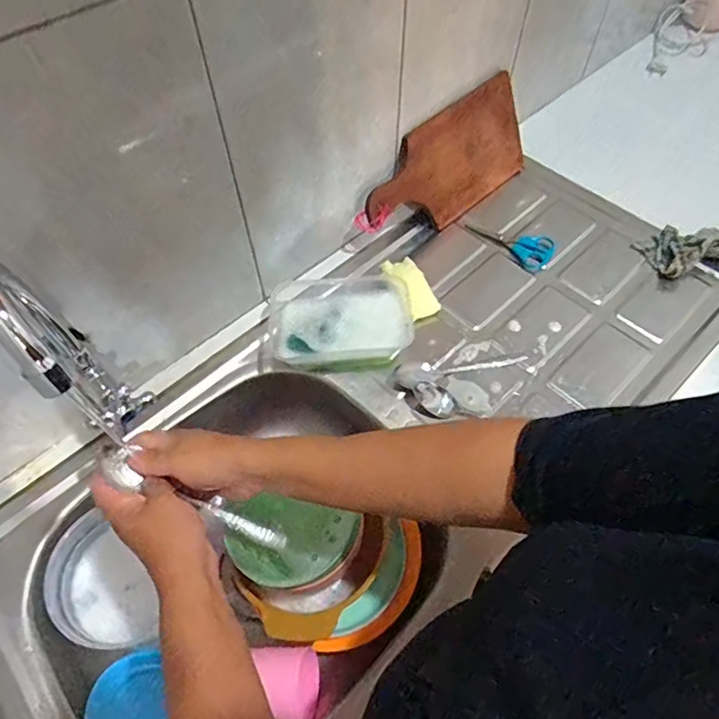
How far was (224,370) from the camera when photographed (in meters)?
0.662

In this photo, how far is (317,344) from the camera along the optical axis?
650 mm

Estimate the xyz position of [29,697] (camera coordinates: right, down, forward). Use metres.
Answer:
(-0.303, 0.311, 0.470)

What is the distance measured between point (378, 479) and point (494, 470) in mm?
84

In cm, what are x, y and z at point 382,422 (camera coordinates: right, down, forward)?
(2.7, 7.6, 62.2)

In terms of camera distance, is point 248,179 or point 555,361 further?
point 555,361

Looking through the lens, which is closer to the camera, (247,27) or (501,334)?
(247,27)

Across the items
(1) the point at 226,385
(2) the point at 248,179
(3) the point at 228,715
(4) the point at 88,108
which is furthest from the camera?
(1) the point at 226,385

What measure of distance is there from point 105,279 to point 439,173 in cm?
47.4

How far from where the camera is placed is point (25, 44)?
1.123 ft

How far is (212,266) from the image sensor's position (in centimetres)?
59.4

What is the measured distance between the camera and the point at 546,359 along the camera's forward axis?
65.6cm

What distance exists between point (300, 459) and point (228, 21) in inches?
14.40

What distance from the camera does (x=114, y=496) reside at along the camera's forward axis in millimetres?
412

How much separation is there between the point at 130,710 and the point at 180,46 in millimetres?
594

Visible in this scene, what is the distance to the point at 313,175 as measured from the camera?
621mm

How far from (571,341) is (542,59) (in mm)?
678

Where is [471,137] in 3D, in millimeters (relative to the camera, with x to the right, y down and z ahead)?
(164, -323, 752)

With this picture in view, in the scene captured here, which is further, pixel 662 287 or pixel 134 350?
pixel 662 287

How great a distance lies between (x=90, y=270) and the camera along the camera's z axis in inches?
19.36

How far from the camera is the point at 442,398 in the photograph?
0.616m

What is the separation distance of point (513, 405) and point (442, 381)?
0.291 ft

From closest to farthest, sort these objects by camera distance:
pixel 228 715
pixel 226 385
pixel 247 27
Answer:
pixel 228 715, pixel 247 27, pixel 226 385
